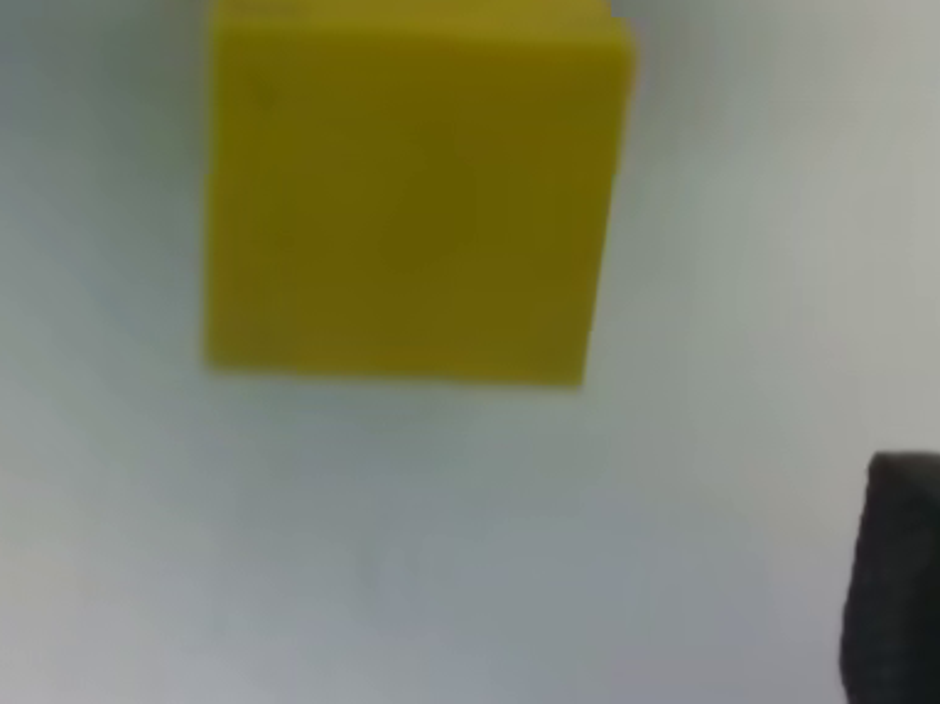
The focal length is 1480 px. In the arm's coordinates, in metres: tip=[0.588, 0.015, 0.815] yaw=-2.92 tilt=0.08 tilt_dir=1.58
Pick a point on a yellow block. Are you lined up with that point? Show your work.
Yellow block: pixel (408, 145)
Going straight down, the gripper lands at: (347, 337)
Error right in the picture ≈ 0.005 m
Error up in the picture ≈ 0.021 m
Picture right, in the arm's axes = (cos(yaw), sin(yaw)) = (cos(-2.92), sin(-2.92)) = (-0.976, -0.220)
Picture up, in the arm's axes = (-sin(yaw), cos(yaw)) = (0.220, -0.976)
Move = error right × picture right + error up × picture up = 0.005 × (-0.976, -0.220) + 0.021 × (0.220, -0.976) = (0.000, -0.022) m
Target = tip + move = (0.588, 0.015) + (0.000, -0.022) = (0.588, -0.007) m
Distance to move = √(0.000² + (-0.022)²) = 0.022 m
Lined up (within 0.02 m)? 0.022 ≥ 0.02, so no
